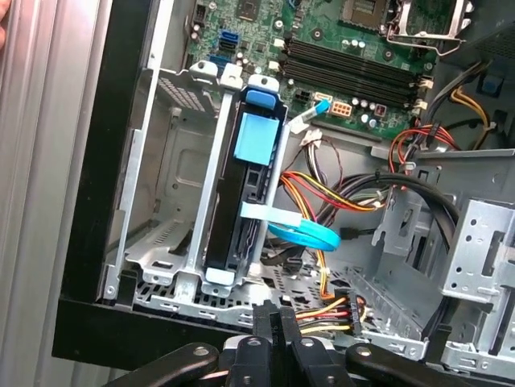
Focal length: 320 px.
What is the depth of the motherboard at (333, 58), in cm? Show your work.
True size ≈ 24.5 cm
Endpoints: (190, 35), (430, 75)
Size in pixels = sqrt((430 - 190)^2 + (75 - 35)^2) = 243 px
Distance from the camera = focal length * true size / size in pixels = 320 * 24.5 / 243 = 32.3 cm
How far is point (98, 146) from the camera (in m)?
0.163
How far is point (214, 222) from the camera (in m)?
0.192
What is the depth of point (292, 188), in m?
0.286
